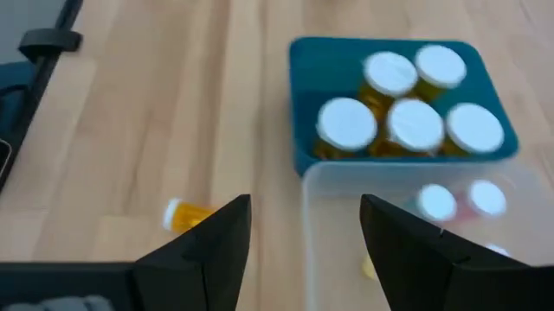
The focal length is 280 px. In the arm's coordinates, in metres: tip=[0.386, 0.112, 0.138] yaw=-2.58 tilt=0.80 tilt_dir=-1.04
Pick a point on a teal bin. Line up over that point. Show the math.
Teal bin: at (325, 59)
Where the gripper would land: (286, 250)
Offset right in the image: about 0.039 m
Offset up in the image: about 0.173 m
Image right, in the arm's axes = (cos(yaw), sin(yaw)) = (cos(-2.58), sin(-2.58)) = (-0.846, -0.533)
Image up, in the arm's axes = (-sin(yaw), cos(yaw)) = (0.533, -0.846)
Move = offset right * image right + offset up * image up = 0.039 * (-0.846, -0.533) + 0.173 * (0.533, -0.846) = (0.059, -0.167) m
Goal = tip + move = (0.386, 0.112) + (0.059, -0.167) = (0.445, -0.055) m
Length of the move = sqrt(0.059^2 + (-0.167)^2) = 0.177 m
Already lined up (within 0.02 m)? 0.177 >= 0.02, so no
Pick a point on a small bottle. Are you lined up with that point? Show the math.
Small bottle: at (439, 63)
Where the gripper would land: (286, 250)
Offset right in the image: about 0.138 m
Offset up in the image: about 0.153 m
Image right, in the arm's axes = (cos(yaw), sin(yaw)) = (cos(-2.58), sin(-2.58)) = (-0.846, -0.533)
Image up, in the arm's axes = (-sin(yaw), cos(yaw)) = (0.533, -0.846)
Move = offset right * image right + offset up * image up = 0.138 * (-0.846, -0.533) + 0.153 * (0.533, -0.846) = (-0.035, -0.203) m
Goal = tip + move = (0.386, 0.112) + (-0.035, -0.203) = (0.351, -0.091) m
Length of the move = sqrt((-0.035)^2 + (-0.203)^2) = 0.206 m
Lined up (within 0.02 m)? 0.206 >= 0.02, so no
